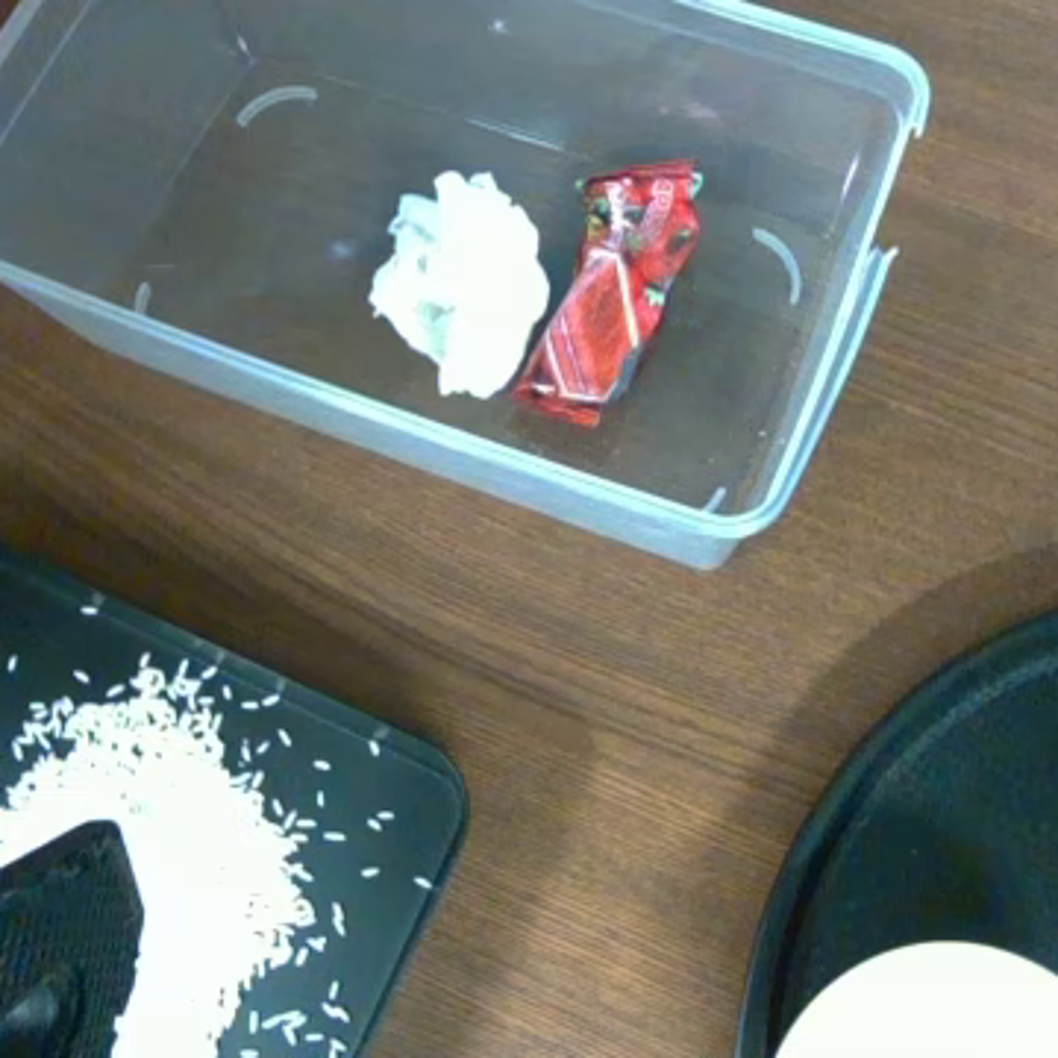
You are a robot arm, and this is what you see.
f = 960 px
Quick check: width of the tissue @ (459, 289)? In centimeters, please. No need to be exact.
About 7 centimeters.
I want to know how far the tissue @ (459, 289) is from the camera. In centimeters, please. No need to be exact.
Somewhere near 37 centimeters.
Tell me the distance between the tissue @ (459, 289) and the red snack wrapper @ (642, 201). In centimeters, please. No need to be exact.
Just about 9 centimeters.
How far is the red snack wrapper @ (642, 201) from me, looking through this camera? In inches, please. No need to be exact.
It's 16 inches away.
